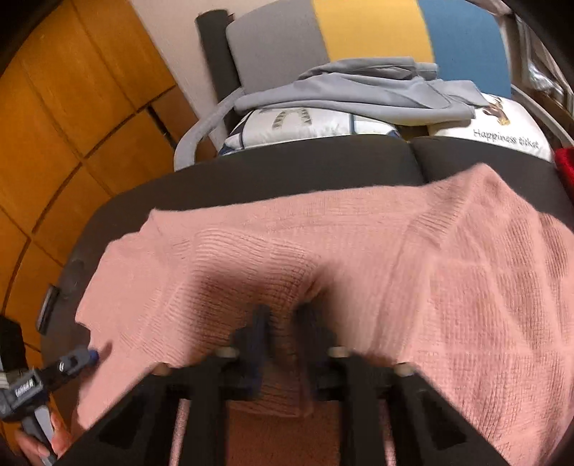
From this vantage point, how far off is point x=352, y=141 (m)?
0.240 meters

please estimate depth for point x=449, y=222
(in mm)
109 millimeters

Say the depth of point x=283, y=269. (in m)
0.128 meters

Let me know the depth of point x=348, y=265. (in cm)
12.3 centimeters

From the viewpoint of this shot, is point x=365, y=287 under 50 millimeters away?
Nope

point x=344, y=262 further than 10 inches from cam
Nope

